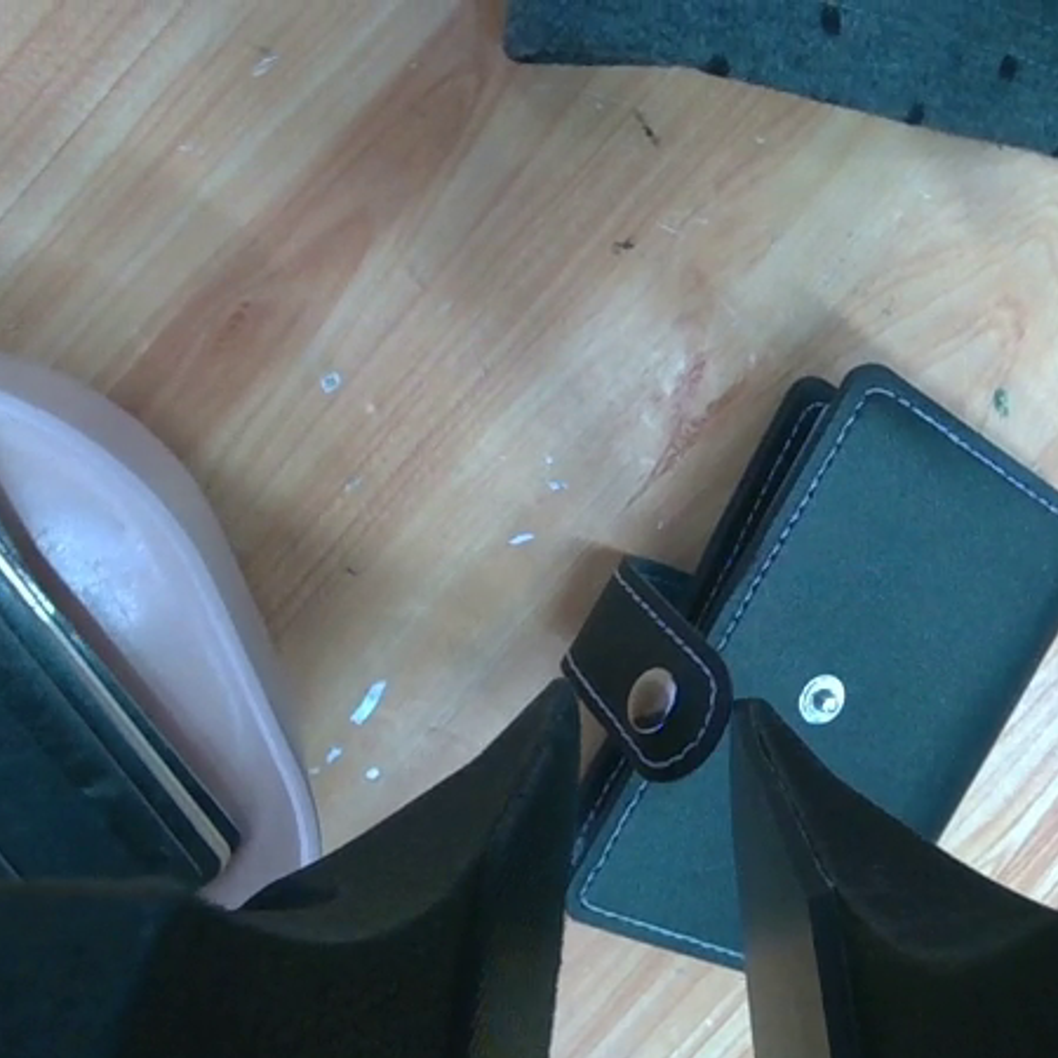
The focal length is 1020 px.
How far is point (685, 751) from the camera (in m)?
0.143
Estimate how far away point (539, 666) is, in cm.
18.2
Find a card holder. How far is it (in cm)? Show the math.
Position in the image: (871, 605)
Edge pixels: (637, 937), (949, 417)
Span in pixels = √((949 - 637)² + (937 - 417)²) = 606 px
True span ≈ 10.4 cm
Depth = focal length × true span / span in pixels = 1020 × 10.4 / 606 = 17.5 cm
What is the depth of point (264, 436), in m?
0.156
